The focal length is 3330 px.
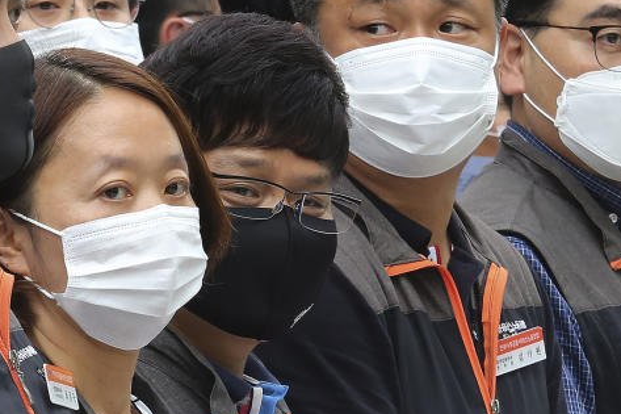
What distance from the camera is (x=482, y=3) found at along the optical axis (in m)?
7.23

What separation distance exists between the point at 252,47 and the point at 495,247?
1027 mm

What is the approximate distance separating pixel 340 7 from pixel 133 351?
171 centimetres

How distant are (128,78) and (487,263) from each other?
1377 mm

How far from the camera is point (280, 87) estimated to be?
6263mm

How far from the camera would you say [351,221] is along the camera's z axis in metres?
6.67

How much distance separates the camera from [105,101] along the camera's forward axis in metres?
5.77

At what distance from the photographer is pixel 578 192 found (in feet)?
25.8

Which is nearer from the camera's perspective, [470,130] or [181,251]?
[181,251]

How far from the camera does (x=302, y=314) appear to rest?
6.17 metres

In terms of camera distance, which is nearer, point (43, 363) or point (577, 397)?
point (43, 363)

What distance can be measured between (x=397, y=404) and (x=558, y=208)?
5.34 ft

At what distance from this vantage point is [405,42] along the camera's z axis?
7055mm

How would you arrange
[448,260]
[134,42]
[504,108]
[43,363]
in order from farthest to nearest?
1. [504,108]
2. [134,42]
3. [448,260]
4. [43,363]

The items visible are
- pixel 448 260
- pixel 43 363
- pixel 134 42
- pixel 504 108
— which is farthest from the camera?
pixel 504 108

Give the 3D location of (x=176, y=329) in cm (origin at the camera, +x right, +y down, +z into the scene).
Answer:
(-25, 23, 618)

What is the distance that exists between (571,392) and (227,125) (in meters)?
1.40

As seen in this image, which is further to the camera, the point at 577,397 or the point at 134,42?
the point at 134,42

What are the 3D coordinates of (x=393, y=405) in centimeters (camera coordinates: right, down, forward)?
(15, 37, 621)

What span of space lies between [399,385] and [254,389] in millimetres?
424

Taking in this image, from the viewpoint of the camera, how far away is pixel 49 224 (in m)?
5.60

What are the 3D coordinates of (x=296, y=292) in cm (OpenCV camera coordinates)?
(-3, 15, 600)

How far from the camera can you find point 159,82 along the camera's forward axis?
19.4 ft
